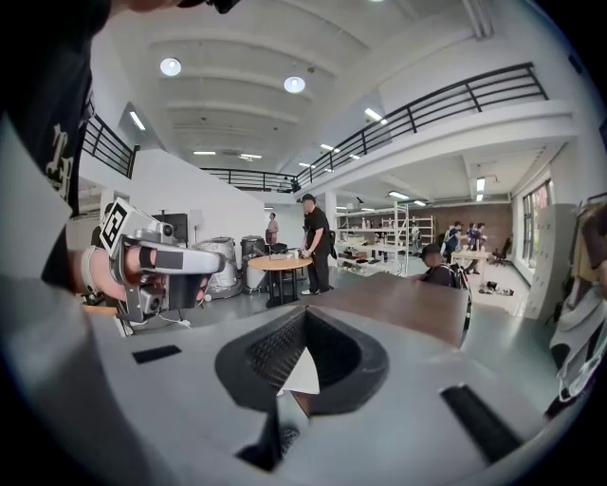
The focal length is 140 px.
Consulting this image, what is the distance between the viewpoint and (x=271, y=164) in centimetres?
744.1

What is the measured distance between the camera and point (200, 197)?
3.048 m

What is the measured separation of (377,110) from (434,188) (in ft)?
11.694

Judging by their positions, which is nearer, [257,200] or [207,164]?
[257,200]

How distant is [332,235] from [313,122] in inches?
173.10

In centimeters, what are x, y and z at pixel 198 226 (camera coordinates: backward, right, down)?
(-305.0, -272.3, -26.2)

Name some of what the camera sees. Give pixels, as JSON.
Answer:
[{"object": "book", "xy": [301, 372]}]

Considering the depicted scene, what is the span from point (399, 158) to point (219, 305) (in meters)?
4.154

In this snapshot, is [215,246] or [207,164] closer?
[215,246]

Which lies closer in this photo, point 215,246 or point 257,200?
point 215,246

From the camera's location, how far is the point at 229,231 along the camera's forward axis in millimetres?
3510

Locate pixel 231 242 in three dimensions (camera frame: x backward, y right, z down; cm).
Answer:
(-251.2, -144.3, 10.5)

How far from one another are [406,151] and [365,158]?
913 millimetres

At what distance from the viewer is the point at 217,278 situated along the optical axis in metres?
2.221

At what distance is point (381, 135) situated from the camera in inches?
104.25

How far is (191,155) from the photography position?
17.279 ft

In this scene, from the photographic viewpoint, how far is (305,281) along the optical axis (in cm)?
321.1

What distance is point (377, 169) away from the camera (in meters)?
2.670
